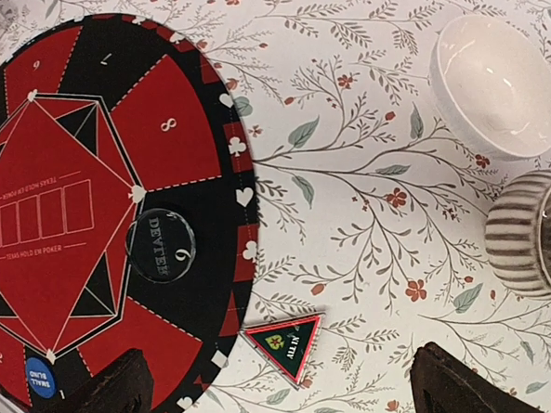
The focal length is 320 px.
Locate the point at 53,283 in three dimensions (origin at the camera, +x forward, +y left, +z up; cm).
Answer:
(25.1, 21.7, -7.5)

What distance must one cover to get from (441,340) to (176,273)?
0.226m

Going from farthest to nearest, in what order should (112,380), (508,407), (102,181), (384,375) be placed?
1. (102,181)
2. (384,375)
3. (112,380)
4. (508,407)

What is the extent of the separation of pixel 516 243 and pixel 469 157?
0.092m

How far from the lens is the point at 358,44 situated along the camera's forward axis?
251mm

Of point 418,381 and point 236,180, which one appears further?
point 236,180

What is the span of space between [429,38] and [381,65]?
2.55 inches

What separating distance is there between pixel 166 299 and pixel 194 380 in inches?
2.92

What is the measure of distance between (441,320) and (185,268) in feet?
0.697

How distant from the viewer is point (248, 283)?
0.779ft

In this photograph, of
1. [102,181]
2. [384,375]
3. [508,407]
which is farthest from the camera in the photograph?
[102,181]

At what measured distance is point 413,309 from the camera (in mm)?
227

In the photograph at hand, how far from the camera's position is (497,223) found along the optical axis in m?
0.195

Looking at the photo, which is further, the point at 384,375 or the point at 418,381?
the point at 384,375

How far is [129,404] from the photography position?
0.264 ft

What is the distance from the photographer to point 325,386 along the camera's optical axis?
0.744 feet

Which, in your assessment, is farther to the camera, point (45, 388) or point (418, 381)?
point (45, 388)

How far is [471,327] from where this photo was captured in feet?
0.725

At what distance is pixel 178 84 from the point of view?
0.258 metres

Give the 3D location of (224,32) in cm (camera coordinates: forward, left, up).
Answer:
(26.2, 4.8, 16.2)

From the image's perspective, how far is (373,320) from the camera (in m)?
0.229

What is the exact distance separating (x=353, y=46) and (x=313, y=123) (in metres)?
0.085

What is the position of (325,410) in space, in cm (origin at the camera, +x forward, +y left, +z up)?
(22.4, -4.2, -17.1)
